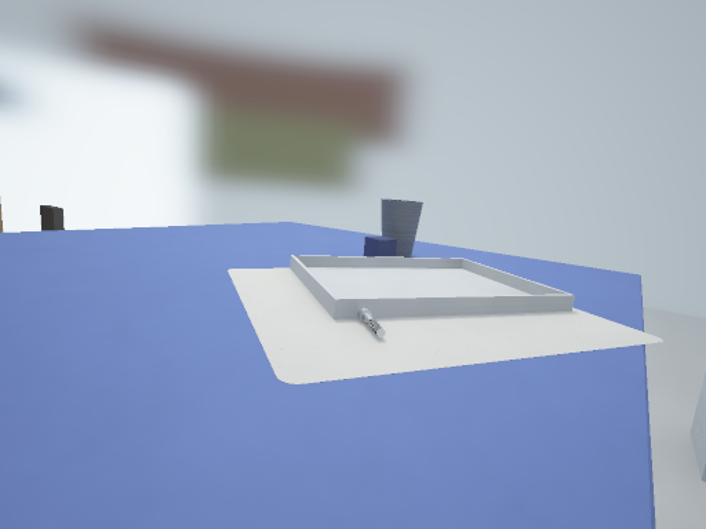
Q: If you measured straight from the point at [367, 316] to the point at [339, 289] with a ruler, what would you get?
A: 4.6 in.
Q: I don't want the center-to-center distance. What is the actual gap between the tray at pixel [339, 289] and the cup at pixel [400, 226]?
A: 3.6 in.
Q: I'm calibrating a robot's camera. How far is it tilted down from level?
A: 11 degrees.
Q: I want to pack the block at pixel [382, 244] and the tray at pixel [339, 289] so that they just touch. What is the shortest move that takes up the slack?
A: 2.0 in.
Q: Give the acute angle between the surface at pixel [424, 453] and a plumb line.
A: 90 degrees.
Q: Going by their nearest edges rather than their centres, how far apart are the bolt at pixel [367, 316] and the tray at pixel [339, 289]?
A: 0.2 in.
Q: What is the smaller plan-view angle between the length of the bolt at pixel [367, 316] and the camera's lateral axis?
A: 74 degrees.
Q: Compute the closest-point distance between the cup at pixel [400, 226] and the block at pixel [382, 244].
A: 0.6 in.
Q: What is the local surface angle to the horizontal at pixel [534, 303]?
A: 89 degrees.
